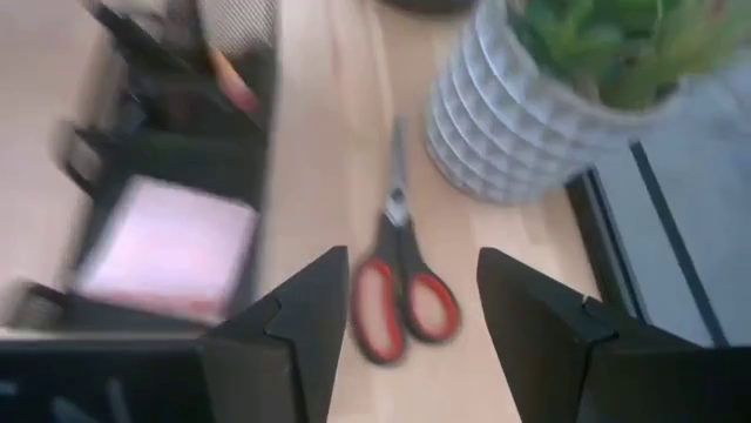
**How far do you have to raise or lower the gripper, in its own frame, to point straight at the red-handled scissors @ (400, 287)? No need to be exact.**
down: 8 centimetres

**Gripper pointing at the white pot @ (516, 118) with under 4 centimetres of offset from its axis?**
no

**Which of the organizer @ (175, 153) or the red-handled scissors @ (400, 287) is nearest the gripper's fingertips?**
the red-handled scissors

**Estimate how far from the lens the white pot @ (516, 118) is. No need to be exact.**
22 centimetres

